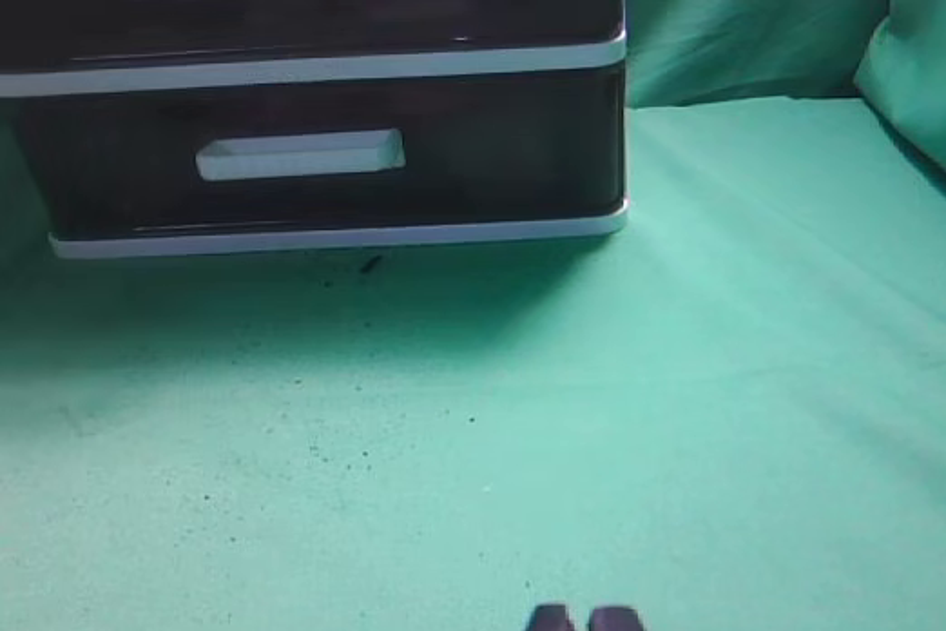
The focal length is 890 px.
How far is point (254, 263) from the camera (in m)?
0.485
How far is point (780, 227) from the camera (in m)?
0.479
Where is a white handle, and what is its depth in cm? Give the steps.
Position in the image: (368, 149)
Edges: (196, 162), (402, 149)
Size in pixels = √((402 − 196)² + (162 − 149)²) = 206 px
True size ≈ 10.0 cm
Depth = focal length × true size ÷ size in pixels = 890 × 10.0 ÷ 206 = 43.2 cm
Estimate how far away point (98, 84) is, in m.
0.445
